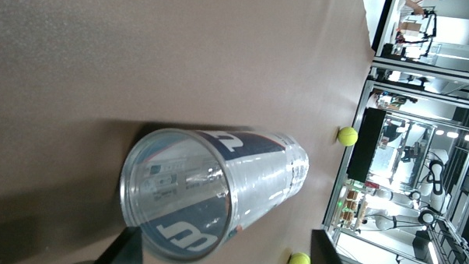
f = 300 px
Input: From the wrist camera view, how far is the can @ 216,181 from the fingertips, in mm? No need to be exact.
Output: 48 millimeters
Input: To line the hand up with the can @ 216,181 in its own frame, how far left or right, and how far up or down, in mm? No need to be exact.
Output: 9 millimeters to the left, then 27 millimeters up
